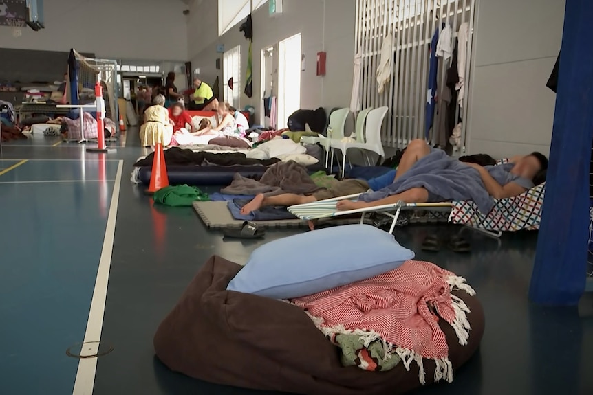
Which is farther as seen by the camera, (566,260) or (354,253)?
(566,260)

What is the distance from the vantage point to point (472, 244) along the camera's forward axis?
3.50 metres

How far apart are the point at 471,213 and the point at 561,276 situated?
48.9 inches

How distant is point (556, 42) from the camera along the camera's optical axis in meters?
4.00

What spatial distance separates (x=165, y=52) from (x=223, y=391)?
2036 cm

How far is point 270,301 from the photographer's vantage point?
5.38 feet

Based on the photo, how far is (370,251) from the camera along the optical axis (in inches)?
72.9

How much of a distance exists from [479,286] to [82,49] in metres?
19.4

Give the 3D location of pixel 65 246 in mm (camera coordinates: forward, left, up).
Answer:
(3146, 1408, -301)

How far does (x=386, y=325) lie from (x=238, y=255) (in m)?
1.54

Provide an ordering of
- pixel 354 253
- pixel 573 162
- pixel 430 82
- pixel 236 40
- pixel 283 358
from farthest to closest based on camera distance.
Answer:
pixel 236 40 → pixel 430 82 → pixel 573 162 → pixel 354 253 → pixel 283 358

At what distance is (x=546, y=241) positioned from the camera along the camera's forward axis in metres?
2.40

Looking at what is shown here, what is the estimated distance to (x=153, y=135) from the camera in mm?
9344

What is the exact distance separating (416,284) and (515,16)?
3.36 metres

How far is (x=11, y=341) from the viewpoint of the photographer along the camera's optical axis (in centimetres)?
191

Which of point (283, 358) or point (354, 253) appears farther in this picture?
point (354, 253)

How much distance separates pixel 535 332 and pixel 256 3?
11.7 m

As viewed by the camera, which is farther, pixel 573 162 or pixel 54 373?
pixel 573 162

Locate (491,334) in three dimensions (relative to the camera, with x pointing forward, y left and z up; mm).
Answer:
(2104, -793, -559)

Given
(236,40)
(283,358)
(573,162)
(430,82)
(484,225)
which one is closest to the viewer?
(283,358)

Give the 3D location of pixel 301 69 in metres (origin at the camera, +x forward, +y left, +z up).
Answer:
(9.23, -0.09, 2.30)

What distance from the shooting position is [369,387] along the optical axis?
5.12ft

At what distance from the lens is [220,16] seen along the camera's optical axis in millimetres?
15500
